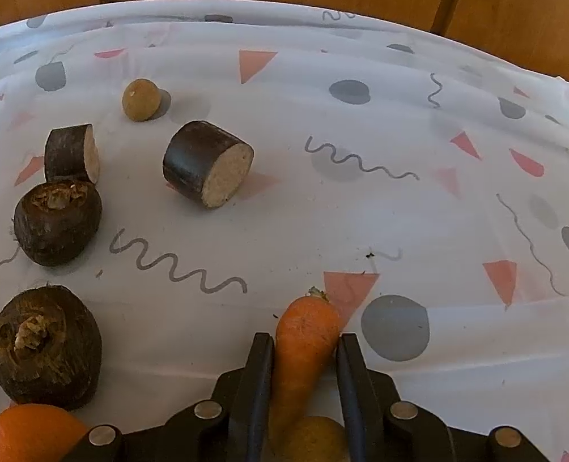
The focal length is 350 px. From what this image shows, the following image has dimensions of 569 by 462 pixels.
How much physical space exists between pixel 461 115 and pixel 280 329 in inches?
8.68

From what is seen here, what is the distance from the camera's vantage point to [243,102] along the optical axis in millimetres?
219

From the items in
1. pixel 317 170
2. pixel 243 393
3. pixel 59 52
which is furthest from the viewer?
pixel 59 52

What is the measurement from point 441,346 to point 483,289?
42 mm

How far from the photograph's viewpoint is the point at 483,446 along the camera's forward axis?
60 millimetres

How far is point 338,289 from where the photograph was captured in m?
0.140

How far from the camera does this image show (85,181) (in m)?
0.151

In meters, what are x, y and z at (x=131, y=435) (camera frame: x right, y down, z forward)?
(-0.039, 0.050, 0.069)

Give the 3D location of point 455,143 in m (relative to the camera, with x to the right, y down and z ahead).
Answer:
(0.120, -0.063, 0.219)

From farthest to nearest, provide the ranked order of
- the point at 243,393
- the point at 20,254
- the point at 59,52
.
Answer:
the point at 59,52, the point at 20,254, the point at 243,393

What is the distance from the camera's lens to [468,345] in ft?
0.417

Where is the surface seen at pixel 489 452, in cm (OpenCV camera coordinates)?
(4.5, 4.9, 5.6)

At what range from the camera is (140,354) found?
0.114m

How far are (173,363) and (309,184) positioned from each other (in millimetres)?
110

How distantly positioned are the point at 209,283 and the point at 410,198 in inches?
4.48

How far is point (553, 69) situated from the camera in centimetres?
32.7

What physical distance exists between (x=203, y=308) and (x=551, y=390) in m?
0.160

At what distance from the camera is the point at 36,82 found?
206 mm

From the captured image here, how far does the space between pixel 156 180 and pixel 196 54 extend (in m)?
0.107

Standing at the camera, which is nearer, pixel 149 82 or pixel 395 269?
pixel 395 269

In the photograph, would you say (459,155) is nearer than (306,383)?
No

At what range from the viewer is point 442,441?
0.196 ft
